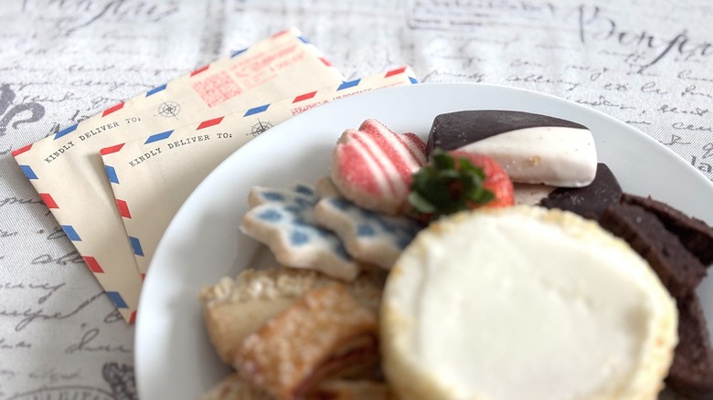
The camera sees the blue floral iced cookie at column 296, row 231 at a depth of 15.2 inches.
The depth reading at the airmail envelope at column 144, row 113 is 19.4 inches.
